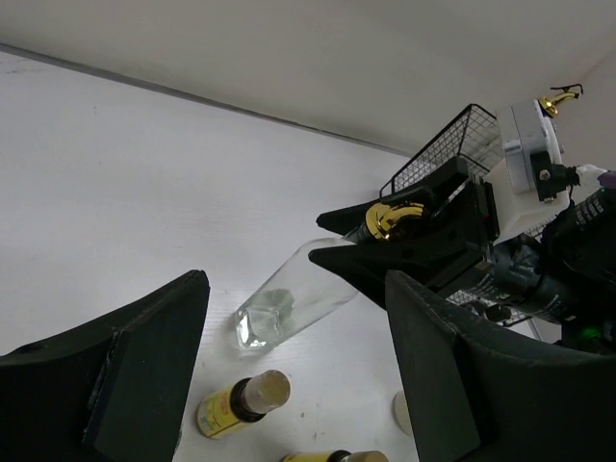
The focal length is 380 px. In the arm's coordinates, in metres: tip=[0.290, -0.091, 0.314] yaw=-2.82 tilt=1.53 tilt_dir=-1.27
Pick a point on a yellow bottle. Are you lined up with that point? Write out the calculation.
Yellow bottle: at (241, 404)
Spot straight below the gripper: (154, 417)
Offset right in the picture ≈ 0.051 m
Offset up in the picture ≈ -0.003 m
Picture right, in the arm's axes = (cos(yaw), sin(yaw)) = (cos(-2.82), sin(-2.82)) = (-0.949, -0.316)
Picture up, in the arm's axes = (-sin(yaw), cos(yaw)) = (0.316, -0.949)
Move = offset right × picture right + offset up × picture up = 0.051 × (-0.949, -0.316) + (-0.003) × (0.316, -0.949) = (-0.049, -0.013) m
Goal = tip + move = (0.290, -0.091) + (-0.049, -0.013) = (0.241, -0.104) m
Distance to move = √((-0.049)² + (-0.013)²) = 0.051 m
Lined up (within 0.02 m)? 0.051 ≥ 0.02, so no
